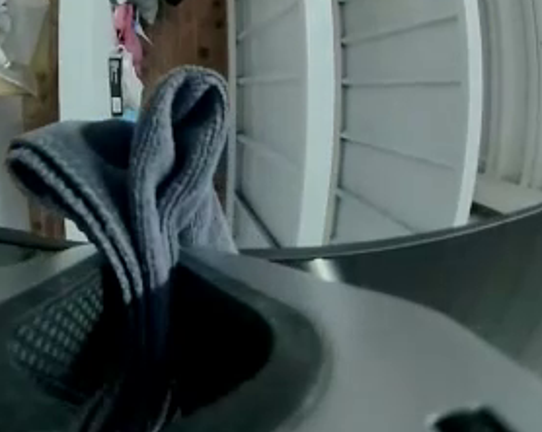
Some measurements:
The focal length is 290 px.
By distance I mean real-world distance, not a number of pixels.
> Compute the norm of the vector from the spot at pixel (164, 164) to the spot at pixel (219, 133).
The distance is about 21 millimetres.
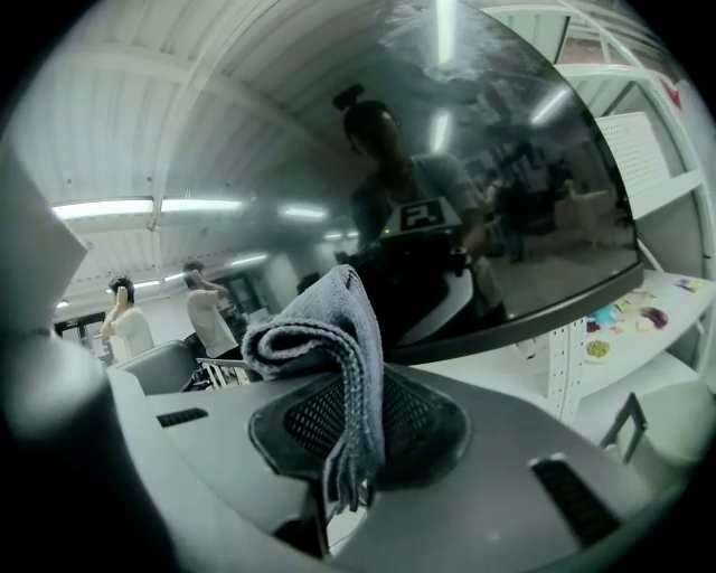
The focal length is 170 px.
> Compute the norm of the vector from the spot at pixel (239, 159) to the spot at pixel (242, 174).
The distance is about 238 millimetres.
